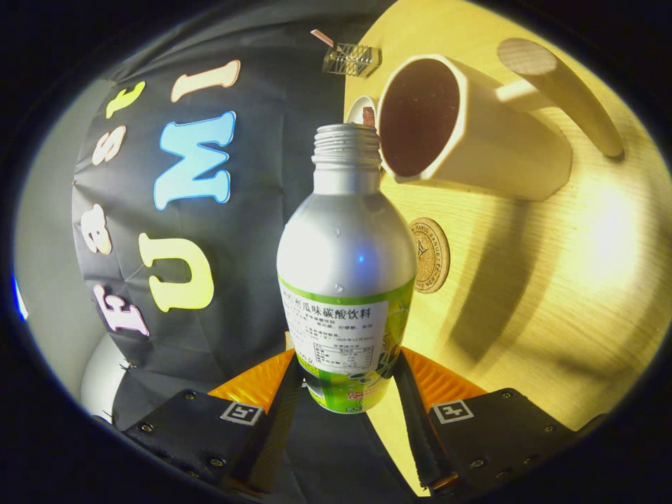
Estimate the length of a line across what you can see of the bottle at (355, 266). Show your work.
Actual size ≈ 5.5 cm
Endpoints: (279, 280), (416, 256)
Apparent size = √((416 - 279)² + (280 - 256)²) = 139 px
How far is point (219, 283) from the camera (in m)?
0.656
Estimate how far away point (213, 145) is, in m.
0.520
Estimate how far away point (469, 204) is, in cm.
17.7
